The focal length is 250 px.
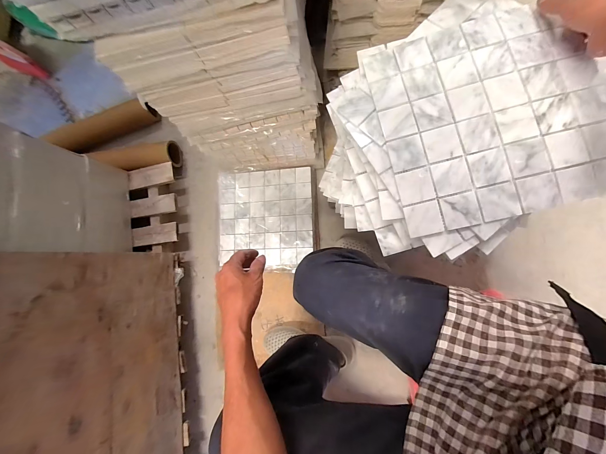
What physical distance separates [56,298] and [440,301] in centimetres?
70.9

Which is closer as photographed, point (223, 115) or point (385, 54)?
point (385, 54)

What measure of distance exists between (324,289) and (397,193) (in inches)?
7.32

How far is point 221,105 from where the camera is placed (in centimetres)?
53.5

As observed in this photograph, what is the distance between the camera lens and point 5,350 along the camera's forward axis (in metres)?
0.462

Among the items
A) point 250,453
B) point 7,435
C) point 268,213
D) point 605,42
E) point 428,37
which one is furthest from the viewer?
point 268,213

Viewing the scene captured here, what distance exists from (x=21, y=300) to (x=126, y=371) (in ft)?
0.964

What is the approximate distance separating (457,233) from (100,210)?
92.7cm

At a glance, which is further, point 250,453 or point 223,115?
point 223,115

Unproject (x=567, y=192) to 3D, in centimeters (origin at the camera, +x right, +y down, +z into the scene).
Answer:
(36.2, -4.7, 34.9)

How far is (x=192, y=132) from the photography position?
0.608 metres

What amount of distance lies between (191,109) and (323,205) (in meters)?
0.452

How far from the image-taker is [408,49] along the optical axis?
40.5 cm

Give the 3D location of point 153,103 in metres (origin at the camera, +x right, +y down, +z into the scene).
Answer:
(-0.297, -0.246, 0.507)

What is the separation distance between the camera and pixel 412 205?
1.257 ft

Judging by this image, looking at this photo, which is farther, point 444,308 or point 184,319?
point 184,319

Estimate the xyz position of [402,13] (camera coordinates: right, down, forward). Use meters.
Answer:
(0.209, -0.449, 0.534)

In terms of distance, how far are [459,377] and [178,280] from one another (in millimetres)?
776

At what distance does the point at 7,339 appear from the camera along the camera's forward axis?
466 mm

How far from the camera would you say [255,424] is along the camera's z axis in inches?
11.41

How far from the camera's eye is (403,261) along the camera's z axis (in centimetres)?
76.7

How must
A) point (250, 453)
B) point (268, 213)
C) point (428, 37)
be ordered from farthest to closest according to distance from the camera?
point (268, 213), point (428, 37), point (250, 453)

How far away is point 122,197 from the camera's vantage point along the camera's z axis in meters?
0.846
